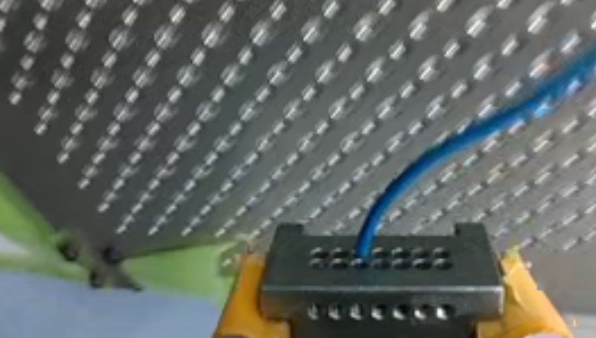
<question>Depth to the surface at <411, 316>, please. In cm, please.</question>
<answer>Close to 12.3cm.</answer>
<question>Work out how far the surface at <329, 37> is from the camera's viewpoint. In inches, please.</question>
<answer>Roughly 9.9in.</answer>
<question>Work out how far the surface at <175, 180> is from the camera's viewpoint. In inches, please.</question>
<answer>Somewhere near 13.7in.</answer>
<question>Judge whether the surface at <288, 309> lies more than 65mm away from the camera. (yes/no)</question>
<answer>yes</answer>
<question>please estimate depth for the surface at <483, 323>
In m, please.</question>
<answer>0.122m from the camera.</answer>
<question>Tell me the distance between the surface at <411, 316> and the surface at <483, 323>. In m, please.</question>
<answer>Approximately 0.013m.</answer>
